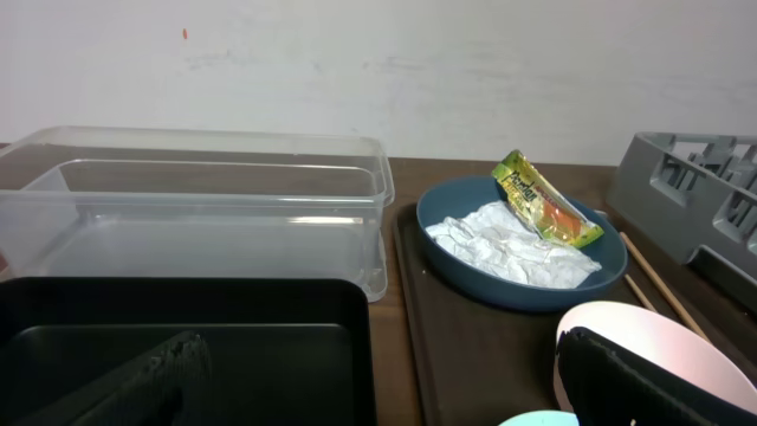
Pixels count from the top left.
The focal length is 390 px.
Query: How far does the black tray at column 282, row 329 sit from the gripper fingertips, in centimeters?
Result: 23.2 centimeters
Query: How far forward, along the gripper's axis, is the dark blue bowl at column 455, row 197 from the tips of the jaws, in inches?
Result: 13.7 inches
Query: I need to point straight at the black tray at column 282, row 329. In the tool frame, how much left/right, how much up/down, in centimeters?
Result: left: 7.9 centimeters, then down: 14.6 centimeters
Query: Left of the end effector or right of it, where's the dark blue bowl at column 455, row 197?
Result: right
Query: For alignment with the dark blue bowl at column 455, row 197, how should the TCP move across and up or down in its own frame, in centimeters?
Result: right: 8.8 centimeters, then down: 11.1 centimeters
